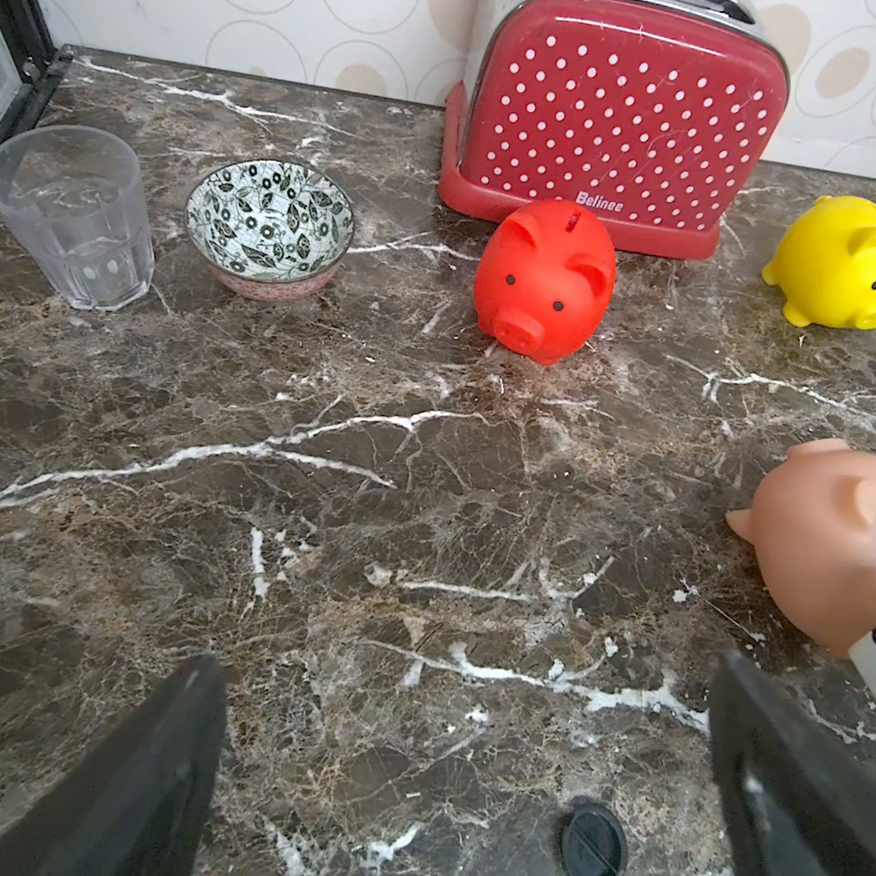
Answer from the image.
If you slide a sheet of paper down over the printed photo from its top edge, which of the red polka-dot toaster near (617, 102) or the red piggy bank near (543, 290) gets hidden first?
The red polka-dot toaster
If you cut the photo vertically between the peach-pink piggy bank near (843, 520) and the red piggy bank near (543, 290), would the red piggy bank near (543, 290) be on the right-hand piece?
No
Which way should the gripper drift, right or left, to bump into the peach-pink piggy bank near (843, 520)?
Right
If the gripper moved a little to the right in this view, would it get closer to the red polka-dot toaster?
Yes
